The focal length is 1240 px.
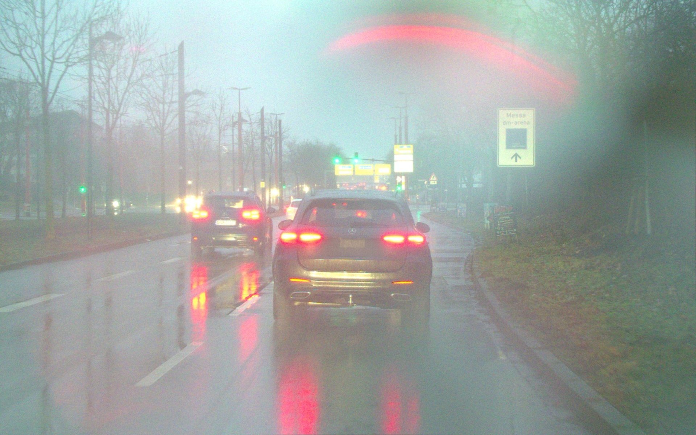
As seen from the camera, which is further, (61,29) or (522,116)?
(522,116)

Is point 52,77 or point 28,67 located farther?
point 52,77

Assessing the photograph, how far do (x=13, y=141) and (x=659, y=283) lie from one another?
16.3m

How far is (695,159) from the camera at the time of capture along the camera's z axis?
109 ft

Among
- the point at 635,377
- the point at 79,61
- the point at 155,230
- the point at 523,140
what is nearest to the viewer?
the point at 635,377

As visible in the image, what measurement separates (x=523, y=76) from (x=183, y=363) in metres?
26.3

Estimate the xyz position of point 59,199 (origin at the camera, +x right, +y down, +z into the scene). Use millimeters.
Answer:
(-7471, -340, 32377)

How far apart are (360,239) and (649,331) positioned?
324 cm

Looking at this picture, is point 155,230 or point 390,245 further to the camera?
point 155,230

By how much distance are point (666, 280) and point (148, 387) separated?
10234mm

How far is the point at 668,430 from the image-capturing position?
25.9 feet

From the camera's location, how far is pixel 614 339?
12521mm

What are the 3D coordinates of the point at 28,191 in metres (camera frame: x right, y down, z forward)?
(-7.27, -0.49, 28.49)

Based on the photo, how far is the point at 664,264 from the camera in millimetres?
19977

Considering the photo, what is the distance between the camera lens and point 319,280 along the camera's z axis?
44.8ft

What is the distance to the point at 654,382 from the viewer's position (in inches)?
385

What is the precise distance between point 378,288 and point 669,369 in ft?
13.6

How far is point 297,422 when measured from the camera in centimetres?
1350

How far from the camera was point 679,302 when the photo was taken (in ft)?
49.7

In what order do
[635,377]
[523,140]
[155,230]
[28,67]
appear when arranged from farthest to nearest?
[155,230] > [523,140] > [28,67] > [635,377]

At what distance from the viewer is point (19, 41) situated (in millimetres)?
28192

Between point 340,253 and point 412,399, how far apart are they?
1.76 metres

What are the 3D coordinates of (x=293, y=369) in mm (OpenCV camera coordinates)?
(-572, 1703, 13577)
